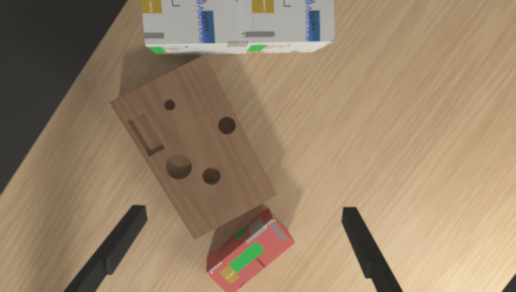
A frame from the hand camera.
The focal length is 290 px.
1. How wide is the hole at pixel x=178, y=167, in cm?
3.5 cm
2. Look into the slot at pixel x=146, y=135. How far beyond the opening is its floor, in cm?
0.5 cm
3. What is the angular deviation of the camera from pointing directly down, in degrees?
13°
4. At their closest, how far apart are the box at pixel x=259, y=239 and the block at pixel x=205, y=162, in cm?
2.5 cm
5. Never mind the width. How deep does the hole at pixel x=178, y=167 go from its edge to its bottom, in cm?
0.9 cm
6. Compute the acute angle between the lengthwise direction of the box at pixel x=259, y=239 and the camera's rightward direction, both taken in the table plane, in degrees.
38°
